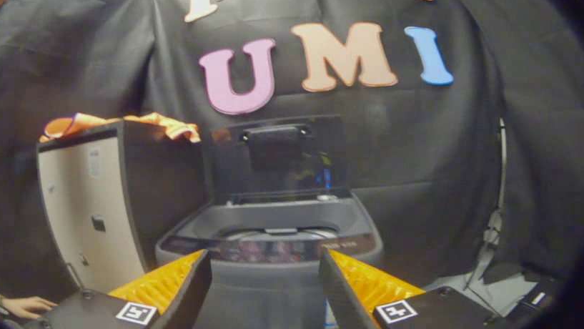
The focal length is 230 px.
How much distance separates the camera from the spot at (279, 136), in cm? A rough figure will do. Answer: 59 centimetres
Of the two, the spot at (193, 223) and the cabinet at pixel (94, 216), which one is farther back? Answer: the spot at (193, 223)
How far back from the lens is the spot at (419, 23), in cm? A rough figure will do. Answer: 68 centimetres
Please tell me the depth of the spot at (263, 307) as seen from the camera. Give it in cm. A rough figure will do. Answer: 29 centimetres
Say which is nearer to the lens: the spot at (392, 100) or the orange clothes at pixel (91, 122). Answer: the orange clothes at pixel (91, 122)
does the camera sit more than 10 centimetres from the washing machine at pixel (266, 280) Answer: yes
